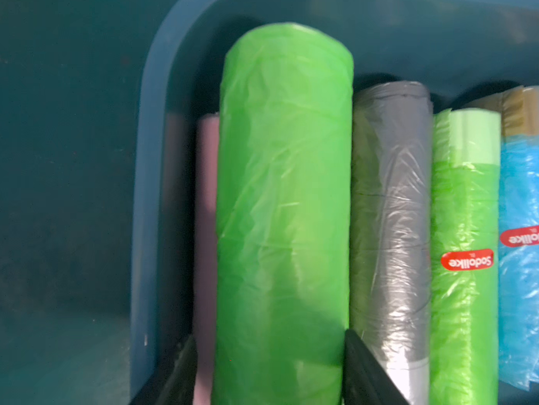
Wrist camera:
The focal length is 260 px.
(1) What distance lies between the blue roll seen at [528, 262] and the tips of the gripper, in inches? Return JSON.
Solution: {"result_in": 5.7}
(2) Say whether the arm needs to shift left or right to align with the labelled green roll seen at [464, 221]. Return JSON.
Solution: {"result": "right"}
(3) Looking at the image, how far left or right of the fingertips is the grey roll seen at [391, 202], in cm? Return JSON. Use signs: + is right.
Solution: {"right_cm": 6.1}
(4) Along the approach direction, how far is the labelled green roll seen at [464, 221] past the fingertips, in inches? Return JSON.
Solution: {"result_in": 1.8}
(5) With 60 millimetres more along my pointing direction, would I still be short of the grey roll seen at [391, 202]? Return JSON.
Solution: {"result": false}
